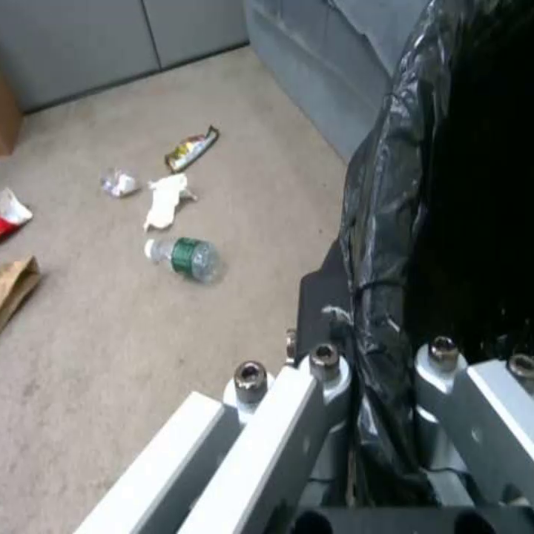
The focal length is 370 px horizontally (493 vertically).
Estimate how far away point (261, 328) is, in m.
0.64
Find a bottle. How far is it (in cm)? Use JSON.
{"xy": [193, 258], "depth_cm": 70.2}
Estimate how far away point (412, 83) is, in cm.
11.1
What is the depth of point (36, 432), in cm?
57.0
